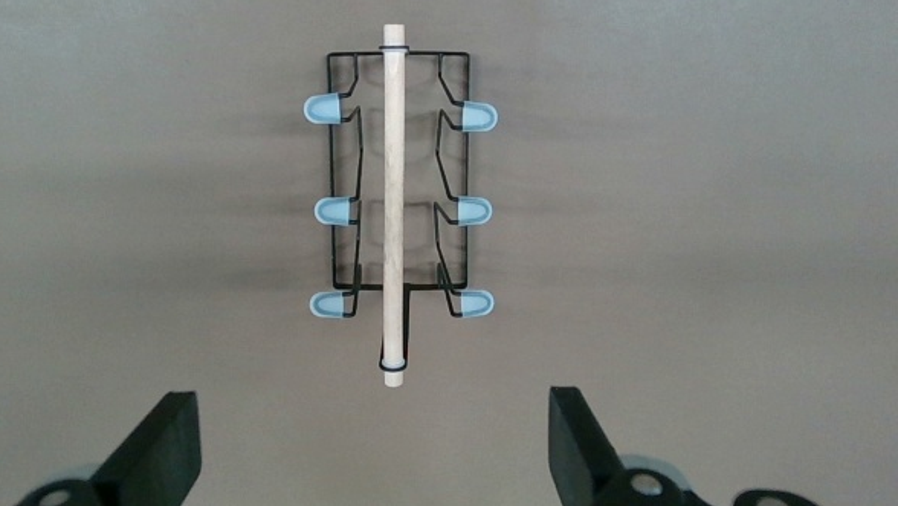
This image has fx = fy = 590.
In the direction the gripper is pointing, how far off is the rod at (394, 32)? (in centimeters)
Approx. 23.7 cm
